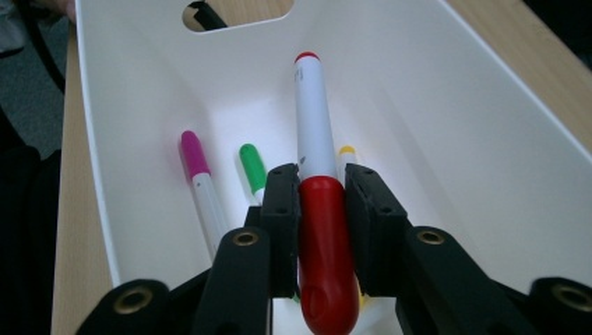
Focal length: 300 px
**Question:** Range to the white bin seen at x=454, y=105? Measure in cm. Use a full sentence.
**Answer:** The distance between the lens and the white bin seen at x=454, y=105 is 18.1 centimeters.

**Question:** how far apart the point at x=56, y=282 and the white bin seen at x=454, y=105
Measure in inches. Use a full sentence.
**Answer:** The distance of the point at x=56, y=282 from the white bin seen at x=454, y=105 is about 11.6 inches.

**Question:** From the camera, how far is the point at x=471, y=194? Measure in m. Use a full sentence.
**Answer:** From the lens, the point at x=471, y=194 is about 0.189 meters away.

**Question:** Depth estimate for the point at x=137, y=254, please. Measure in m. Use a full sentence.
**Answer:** The point at x=137, y=254 lies at roughly 0.109 meters from the camera.

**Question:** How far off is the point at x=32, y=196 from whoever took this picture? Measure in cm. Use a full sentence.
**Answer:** In camera coordinates, the point at x=32, y=196 has a depth of 30.5 centimeters.

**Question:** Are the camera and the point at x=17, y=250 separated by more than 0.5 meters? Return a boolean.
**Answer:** false

